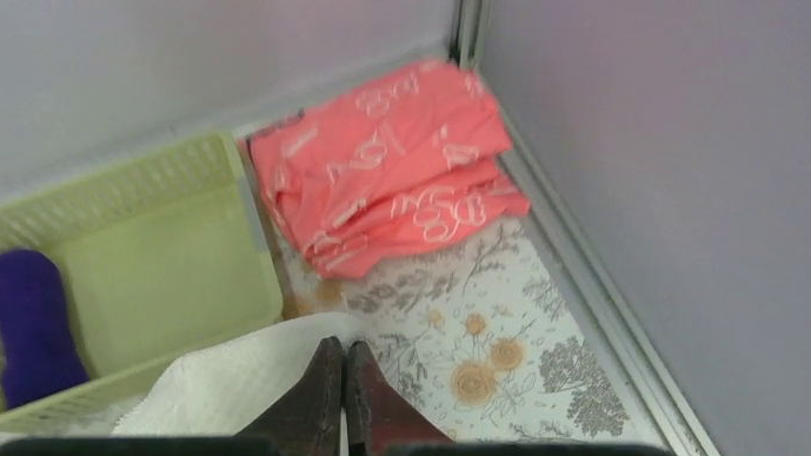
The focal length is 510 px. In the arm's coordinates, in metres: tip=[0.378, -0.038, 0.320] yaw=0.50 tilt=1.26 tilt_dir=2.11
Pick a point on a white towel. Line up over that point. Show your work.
White towel: pixel (227, 380)
Spot straight below the gripper: (386, 444)
Offset right in the image ~ -0.042 m
Offset up in the image ~ -0.004 m
Image right, in the arm's axes = (cos(yaw), sin(yaw)) = (cos(0.50), sin(0.50)) = (0.878, 0.479)
Image up, in the arm's axes = (-sin(yaw), cos(yaw)) = (-0.479, 0.878)
Move = offset right * image right + offset up * image up = -0.042 * (0.878, 0.479) + (-0.004) * (-0.479, 0.878) = (-0.035, -0.024) m
Goal = tip + move = (0.378, -0.038) + (-0.035, -0.024) = (0.343, -0.062) m
Length of the move = sqrt((-0.035)**2 + (-0.024)**2) = 0.042 m
Already lined up (within 0.02 m)? 0.042 >= 0.02, so no
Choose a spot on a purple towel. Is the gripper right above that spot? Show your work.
Purple towel: pixel (19, 276)
Spot straight below the gripper: (386, 444)
Offset right in the image ~ -0.334 m
Offset up in the image ~ 0.144 m
Image right, in the arm's axes = (cos(yaw), sin(yaw)) = (cos(0.50), sin(0.50)) = (0.878, 0.479)
Image up, in the arm's axes = (-sin(yaw), cos(yaw)) = (-0.479, 0.878)
Move = offset right * image right + offset up * image up = -0.334 * (0.878, 0.479) + 0.144 * (-0.479, 0.878) = (-0.362, -0.034) m
Goal = tip + move = (0.378, -0.038) + (-0.362, -0.034) = (0.016, -0.072) m
Length of the move = sqrt((-0.362)**2 + (-0.034)**2) = 0.364 m
Lined up (within 0.02 m)? 0.364 >= 0.02, so no
